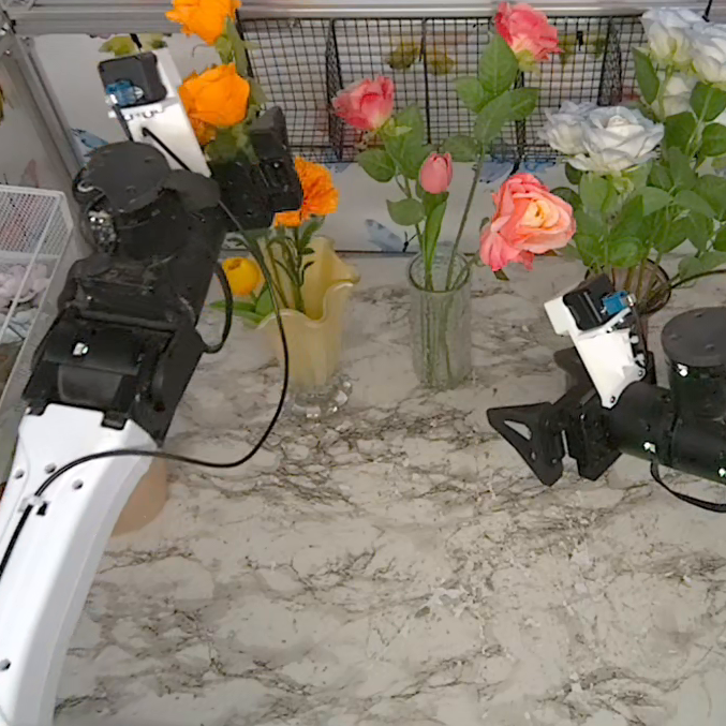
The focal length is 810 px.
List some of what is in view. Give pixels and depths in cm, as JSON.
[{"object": "pink rose pile top", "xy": [528, 219], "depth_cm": 66.6}, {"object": "orange rose", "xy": [205, 10], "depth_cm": 82.8}, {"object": "white rose", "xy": [621, 215], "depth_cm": 83.8}, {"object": "white rose", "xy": [566, 126], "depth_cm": 81.3}, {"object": "pink rose lower small", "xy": [434, 173], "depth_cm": 87.3}, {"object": "green succulent in pink pot", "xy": [138, 515], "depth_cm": 96.0}]
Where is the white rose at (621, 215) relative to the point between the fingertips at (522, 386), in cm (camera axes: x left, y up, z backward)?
-11.4, 16.8, -14.4
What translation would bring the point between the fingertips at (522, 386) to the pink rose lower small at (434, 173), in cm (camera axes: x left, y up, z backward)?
8.0, 21.8, -18.0
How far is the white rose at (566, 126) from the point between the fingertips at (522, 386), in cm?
28.5
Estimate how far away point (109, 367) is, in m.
0.472
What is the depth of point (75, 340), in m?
0.484
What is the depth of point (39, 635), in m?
0.409
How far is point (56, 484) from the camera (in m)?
0.440
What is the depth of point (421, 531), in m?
0.950
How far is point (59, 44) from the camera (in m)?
1.006
